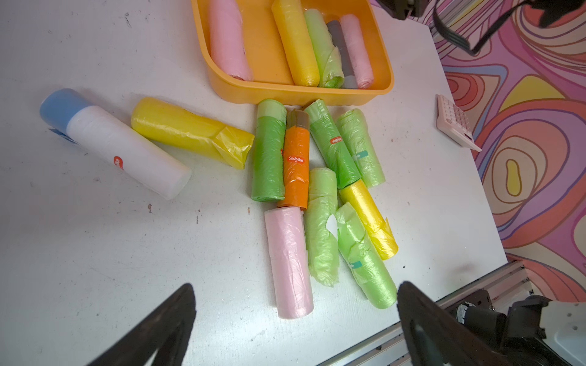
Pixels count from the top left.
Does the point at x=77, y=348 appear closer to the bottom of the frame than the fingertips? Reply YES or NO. YES
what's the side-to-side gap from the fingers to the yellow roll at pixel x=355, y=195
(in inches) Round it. right 4 in
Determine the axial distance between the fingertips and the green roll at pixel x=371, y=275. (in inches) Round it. about 6 in
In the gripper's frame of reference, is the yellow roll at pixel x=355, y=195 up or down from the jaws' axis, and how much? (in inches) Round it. down 3 in
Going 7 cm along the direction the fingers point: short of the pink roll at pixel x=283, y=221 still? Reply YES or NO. YES
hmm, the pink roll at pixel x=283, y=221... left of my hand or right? left
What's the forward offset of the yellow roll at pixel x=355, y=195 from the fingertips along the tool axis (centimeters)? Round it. about 23 cm
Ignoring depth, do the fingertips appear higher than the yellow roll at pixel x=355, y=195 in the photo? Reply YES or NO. NO
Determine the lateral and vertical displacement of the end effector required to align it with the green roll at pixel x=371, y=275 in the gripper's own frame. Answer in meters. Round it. right 0.12 m, then down 0.17 m
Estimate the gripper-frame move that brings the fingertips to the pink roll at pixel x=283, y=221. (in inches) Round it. left 1 in, then down 3 in, then forward 6 in
